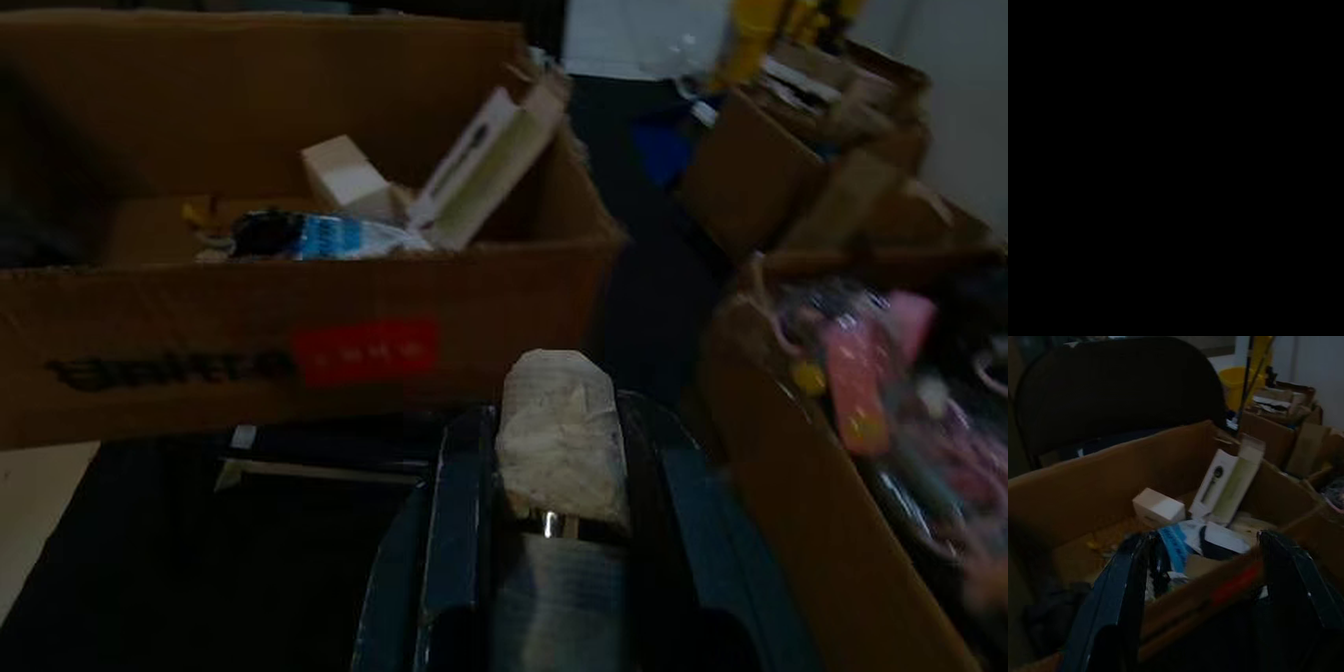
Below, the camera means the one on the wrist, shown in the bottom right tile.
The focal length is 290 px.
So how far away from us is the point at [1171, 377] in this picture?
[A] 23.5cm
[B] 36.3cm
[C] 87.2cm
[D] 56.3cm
[D]
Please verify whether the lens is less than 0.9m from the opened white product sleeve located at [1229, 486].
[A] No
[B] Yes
[B]
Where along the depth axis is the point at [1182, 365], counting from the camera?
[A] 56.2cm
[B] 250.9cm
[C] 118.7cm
[A]
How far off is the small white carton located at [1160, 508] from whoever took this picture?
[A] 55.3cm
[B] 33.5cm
[A]
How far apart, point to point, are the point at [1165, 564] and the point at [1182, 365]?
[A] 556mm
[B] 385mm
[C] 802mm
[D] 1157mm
[B]
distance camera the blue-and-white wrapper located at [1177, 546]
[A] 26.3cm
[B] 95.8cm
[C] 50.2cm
[C]
